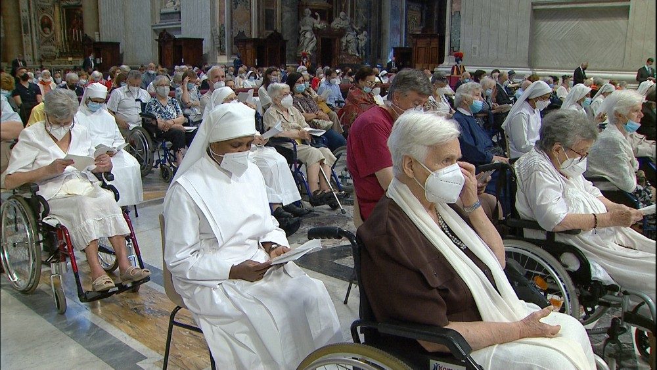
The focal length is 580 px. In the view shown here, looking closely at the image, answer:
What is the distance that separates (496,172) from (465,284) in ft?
7.14

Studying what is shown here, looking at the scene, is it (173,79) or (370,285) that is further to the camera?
(173,79)

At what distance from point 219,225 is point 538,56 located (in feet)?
45.8

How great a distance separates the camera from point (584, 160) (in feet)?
10.2

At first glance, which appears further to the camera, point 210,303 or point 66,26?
point 66,26

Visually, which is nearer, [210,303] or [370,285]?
[370,285]

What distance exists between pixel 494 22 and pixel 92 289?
13.7 metres

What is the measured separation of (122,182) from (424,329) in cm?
395

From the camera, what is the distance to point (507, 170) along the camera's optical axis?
318cm

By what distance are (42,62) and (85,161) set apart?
25057 mm

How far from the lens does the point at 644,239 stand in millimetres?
3082

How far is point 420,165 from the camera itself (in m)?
2.10

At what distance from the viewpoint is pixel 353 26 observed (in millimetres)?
24234

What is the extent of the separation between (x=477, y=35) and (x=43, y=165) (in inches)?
533

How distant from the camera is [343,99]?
13234 mm

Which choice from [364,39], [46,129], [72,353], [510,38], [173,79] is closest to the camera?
[72,353]

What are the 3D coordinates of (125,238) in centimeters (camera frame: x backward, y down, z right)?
(-387, 36, -136)

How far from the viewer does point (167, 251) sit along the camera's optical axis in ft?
7.91

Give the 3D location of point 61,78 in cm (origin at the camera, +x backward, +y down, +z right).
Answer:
(-1711, -316, -794)

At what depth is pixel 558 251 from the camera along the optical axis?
9.73 ft

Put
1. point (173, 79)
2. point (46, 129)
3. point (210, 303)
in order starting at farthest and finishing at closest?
point (173, 79), point (46, 129), point (210, 303)

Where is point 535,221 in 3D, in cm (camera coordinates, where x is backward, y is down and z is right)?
(-311, 19, 112)

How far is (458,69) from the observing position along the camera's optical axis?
14.5 m
